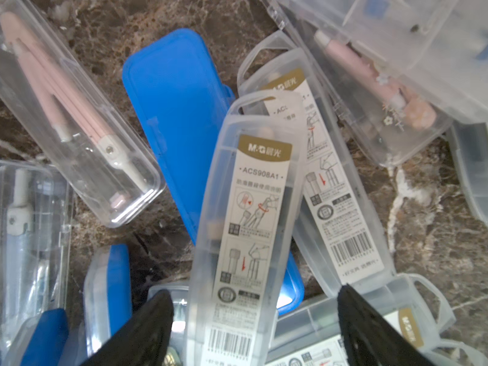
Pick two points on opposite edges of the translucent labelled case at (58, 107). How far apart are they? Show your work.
Real size ≈ 4.7 cm
Opposite edges: (28, 132), (92, 81)
Size in the image = sqrt((92 - 28)^2 + (132 - 81)^2) = 82 px
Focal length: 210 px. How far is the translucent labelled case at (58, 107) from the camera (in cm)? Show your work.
Distance from the camera = focal length * real size / size in the image = 210 * 4.7 / 82 = 12.0 cm
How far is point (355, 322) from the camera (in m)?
0.08
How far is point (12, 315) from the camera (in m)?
0.13
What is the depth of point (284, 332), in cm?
12.2
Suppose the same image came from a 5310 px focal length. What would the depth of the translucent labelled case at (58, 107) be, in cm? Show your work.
Distance from the camera = focal length * real size / size in the image = 5310 * 4.7 / 82 = 304.4 cm
